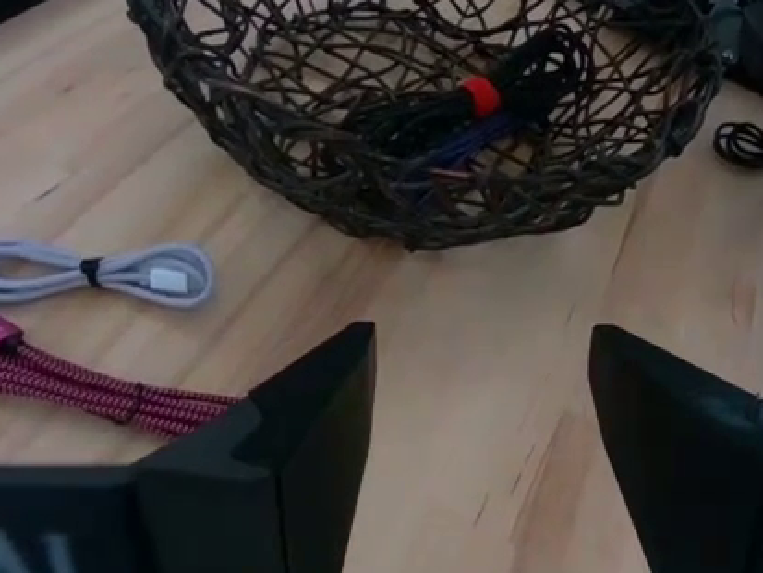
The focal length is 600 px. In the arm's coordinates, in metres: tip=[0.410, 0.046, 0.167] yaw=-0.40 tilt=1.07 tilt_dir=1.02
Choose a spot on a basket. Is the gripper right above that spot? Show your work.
Basket: pixel (326, 19)
Where the gripper would land: (351, 569)
Error right in the image ≈ -0.056 m
Error up in the image ≈ 0.349 m
Image right, in the arm's axes = (cos(yaw), sin(yaw)) = (cos(-0.40), sin(-0.40)) = (0.921, -0.389)
Image up, in the arm's axes = (-sin(yaw), cos(yaw)) = (0.389, 0.921)
Move = error right × image right + error up × image up = -0.056 × (0.921, -0.389) + 0.349 × (0.389, 0.921) = (0.084, 0.343) m
New position = tip + move = (0.410, 0.046) + (0.084, 0.343) = (0.494, 0.389) m
Length of the move = √(0.084² + 0.343²) = 0.353 m
Lined up (within 0.02 m)? 0.353 ≥ 0.02, so no
